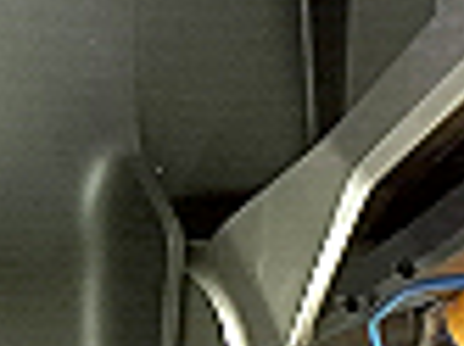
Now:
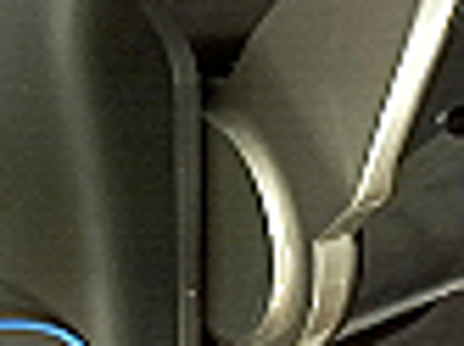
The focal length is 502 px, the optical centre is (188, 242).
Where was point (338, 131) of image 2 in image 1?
[279, 297]
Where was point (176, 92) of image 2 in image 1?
[168, 253]
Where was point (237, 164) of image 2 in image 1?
[205, 306]
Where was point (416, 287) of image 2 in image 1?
out of view
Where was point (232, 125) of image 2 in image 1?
[205, 277]
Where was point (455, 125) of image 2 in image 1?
[349, 305]
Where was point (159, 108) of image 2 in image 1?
[154, 262]
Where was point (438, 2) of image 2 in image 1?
[340, 233]
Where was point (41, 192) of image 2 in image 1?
[57, 315]
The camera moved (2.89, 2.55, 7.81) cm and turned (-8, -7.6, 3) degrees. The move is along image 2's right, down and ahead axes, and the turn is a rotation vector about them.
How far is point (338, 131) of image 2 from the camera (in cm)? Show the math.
Same point in image 1: (279, 297)
Lens distortion: small
Without the rotation = (279, 297) rotated by (8, 7.6, -3) degrees = (350, 221)
Shift in y = 221 - 131 = 90 px
Pixels from centre = 221 - 242 = -21 px
Depth = (focal length × move down - pixels from centre × move ahead) / shift = (502 × 2.55 - (-21) × 7.81) / 90 = (1280.1 - (-164.01)) / 90 = 1444.11 / 90 = 16.0 cm
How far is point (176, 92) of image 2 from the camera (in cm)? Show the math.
Same point in image 1: (168, 253)
Lens distortion: small
Without the rotation = (168, 253) rotated by (8, 7.6, -3) degrees = (234, 182)
Shift in y = 182 - 92 = 90 px
Pixels from centre = 182 - 242 = -60 px
Depth = (focal length × move down - pixels from centre × move ahead) / shift = (502 × 2.55 - (-60) × 7.81) / 90 = (1280.1 - (-468.6)) / 90 = 1748.7 / 90 = 19.4 cm
